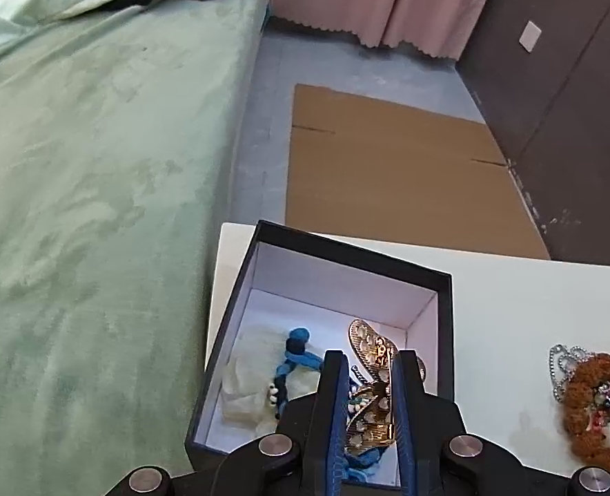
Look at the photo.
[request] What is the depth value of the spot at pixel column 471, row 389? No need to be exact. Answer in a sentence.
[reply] I'd say 233 millimeters.
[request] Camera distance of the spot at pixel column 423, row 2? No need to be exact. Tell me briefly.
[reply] Estimated at 1327 millimeters.
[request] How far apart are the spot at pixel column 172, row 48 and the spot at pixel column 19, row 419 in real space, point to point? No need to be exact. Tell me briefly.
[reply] Somewhere around 408 millimeters.
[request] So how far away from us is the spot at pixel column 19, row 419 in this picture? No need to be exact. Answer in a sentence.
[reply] The spot at pixel column 19, row 419 sits about 173 millimeters away.
